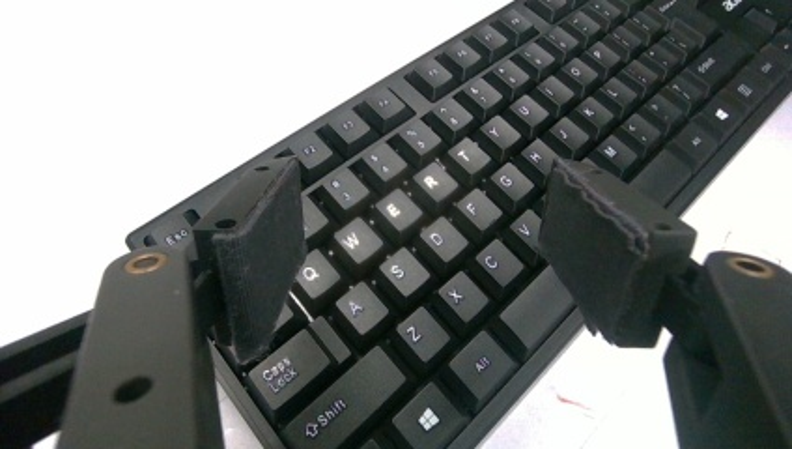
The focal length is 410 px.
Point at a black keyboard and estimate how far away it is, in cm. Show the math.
Position in the image: (634, 86)
Opposite edges: (419, 58), (581, 322)
Size in the image = sqrt((581 - 419)^2 + (322 - 58)^2) = 310 px
Physical size ≈ 13.0 cm
Depth = focal length * physical size / size in the image = 410 * 13.0 / 310 = 17.2 cm
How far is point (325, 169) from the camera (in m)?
0.157
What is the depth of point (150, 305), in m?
0.063
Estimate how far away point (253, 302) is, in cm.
7.8
